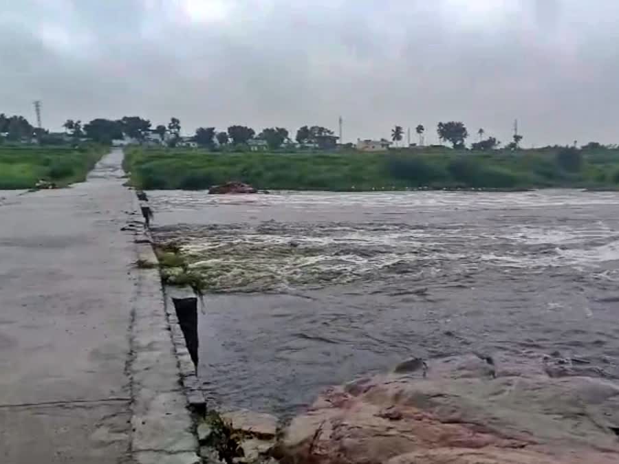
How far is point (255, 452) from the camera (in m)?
5.264
